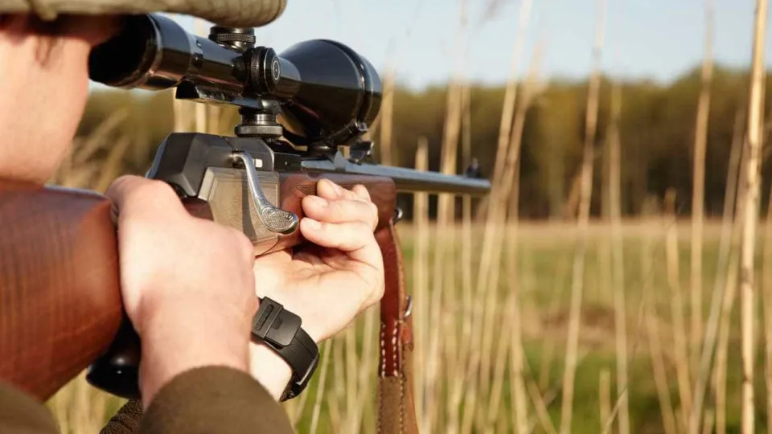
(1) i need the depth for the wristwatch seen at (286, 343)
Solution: The camera is 1048mm from the wristwatch seen at (286, 343).
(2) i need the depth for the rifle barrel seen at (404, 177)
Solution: The camera is 1358mm from the rifle barrel seen at (404, 177).
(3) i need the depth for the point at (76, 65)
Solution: The camera is 877mm from the point at (76, 65).
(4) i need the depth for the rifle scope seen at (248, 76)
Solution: The camera is 1062mm from the rifle scope seen at (248, 76).
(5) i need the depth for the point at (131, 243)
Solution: The camera is 865mm from the point at (131, 243).
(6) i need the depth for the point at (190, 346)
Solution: The camera is 846mm from the point at (190, 346).
